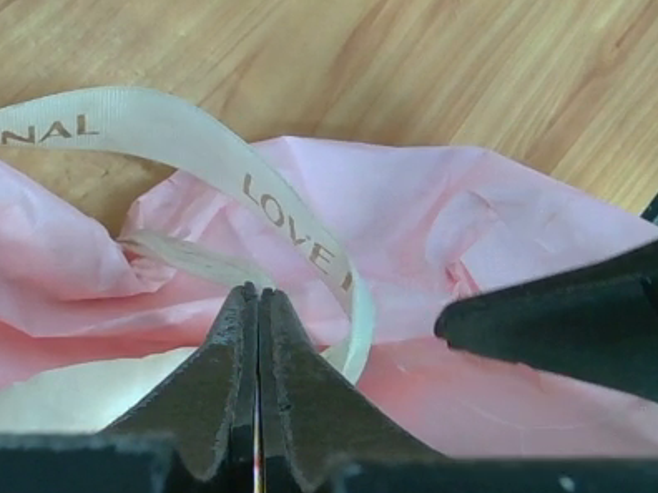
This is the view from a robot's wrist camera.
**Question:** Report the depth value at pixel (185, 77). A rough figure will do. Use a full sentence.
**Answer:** Measured from the camera, pixel (185, 77) is 9 in away.

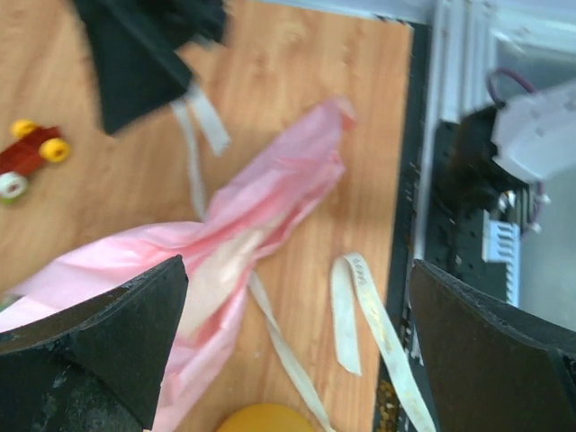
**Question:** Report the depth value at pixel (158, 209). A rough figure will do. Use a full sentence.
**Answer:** Measured from the camera, pixel (158, 209) is 19 in away.

